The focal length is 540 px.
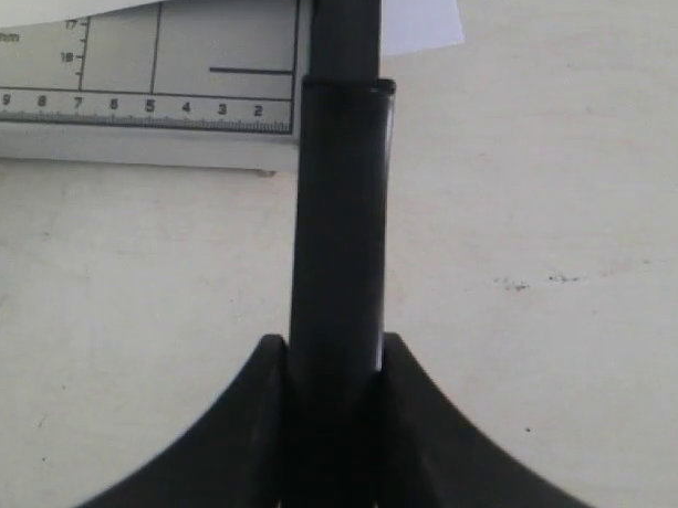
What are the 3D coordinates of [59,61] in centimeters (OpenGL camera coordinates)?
(-8.0, 5.5, -15.3)

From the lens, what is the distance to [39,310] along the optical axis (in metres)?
0.18

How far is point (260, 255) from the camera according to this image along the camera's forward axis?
0.19 metres

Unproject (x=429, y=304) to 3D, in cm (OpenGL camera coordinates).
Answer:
(3.0, -1.7, -18.5)

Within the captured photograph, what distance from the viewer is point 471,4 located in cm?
19.6

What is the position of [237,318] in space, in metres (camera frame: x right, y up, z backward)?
(-0.034, -0.022, -0.184)

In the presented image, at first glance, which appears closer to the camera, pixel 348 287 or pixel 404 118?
pixel 348 287

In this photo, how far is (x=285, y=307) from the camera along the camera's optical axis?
7.27 inches

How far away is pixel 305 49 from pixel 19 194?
113mm

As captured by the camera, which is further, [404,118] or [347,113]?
[404,118]

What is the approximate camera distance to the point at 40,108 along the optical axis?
152mm

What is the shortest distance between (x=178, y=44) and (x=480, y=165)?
0.348 feet

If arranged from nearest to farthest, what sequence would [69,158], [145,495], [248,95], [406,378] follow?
[145,495] < [406,378] < [248,95] < [69,158]

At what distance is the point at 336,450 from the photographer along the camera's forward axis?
0.315ft

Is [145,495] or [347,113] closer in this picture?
[145,495]

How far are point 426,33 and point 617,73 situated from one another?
0.226 feet

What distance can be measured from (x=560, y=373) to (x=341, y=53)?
12.9 centimetres

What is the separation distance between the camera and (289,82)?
153 millimetres

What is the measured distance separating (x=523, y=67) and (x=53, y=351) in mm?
188

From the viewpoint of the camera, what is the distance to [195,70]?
0.15 metres

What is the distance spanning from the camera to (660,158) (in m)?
0.19

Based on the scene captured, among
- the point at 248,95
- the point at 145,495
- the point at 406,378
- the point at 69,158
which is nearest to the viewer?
the point at 145,495

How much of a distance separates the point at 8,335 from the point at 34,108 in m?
0.08
